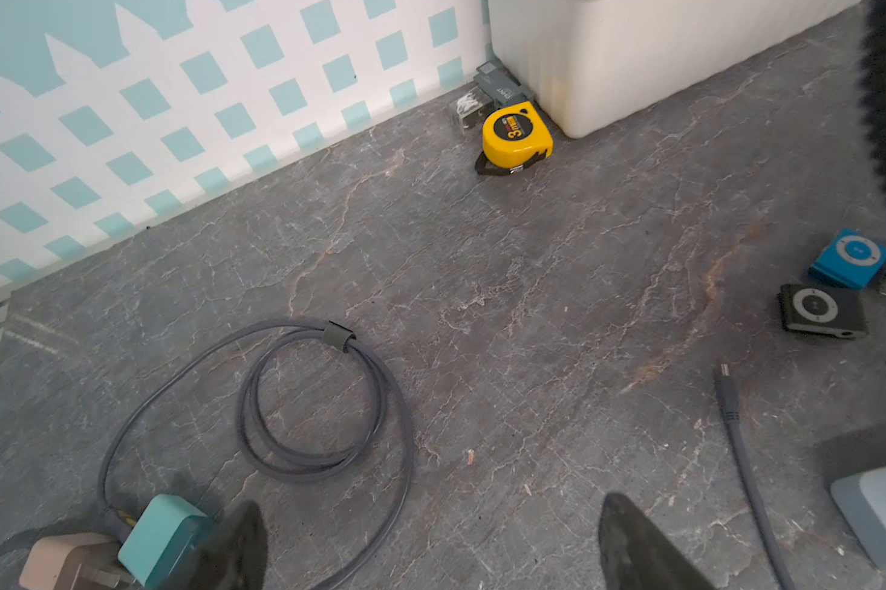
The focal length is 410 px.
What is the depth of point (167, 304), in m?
0.378
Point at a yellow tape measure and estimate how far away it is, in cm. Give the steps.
Position in the image: (515, 135)
Edges: (482, 152), (544, 124)
Size in pixels = √((544 - 482)² + (152 - 124)²) = 68 px
Physical size ≈ 5.8 cm
Depth = focal length · physical size / size in pixels = 410 · 5.8 / 68 = 35.0 cm
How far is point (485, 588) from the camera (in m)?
0.232
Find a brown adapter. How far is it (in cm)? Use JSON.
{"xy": [72, 570], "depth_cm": 24.5}
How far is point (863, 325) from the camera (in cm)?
24.8
